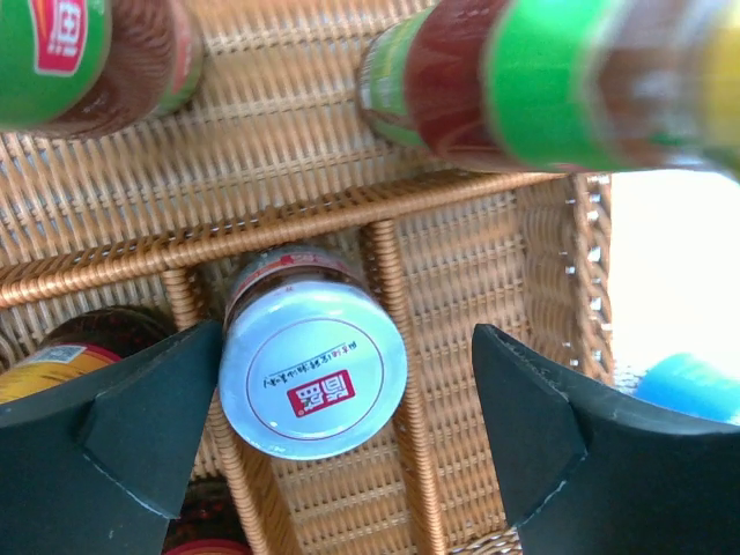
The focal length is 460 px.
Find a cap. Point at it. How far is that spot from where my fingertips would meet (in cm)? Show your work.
Where the fingertips would meet: at (344, 333), depth ≈ 14.9 cm
Cap: at (315, 369), depth ≈ 14.2 cm
Ahead = object depth - fingertip depth = 14.2 - 14.9 = -0.7 cm
Right of the fingertips ≈ -0.9 cm
Down from the fingertips ≈ 1.0 cm
Straight-line distance = √(ahead² + right² + down²) = √((-0.7)² + (-0.9)² + 1.0²) = 1.5 cm
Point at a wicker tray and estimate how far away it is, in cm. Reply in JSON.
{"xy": [140, 214], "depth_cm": 20.6}
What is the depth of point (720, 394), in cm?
22.8
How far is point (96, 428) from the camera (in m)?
0.082
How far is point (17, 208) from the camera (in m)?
0.194
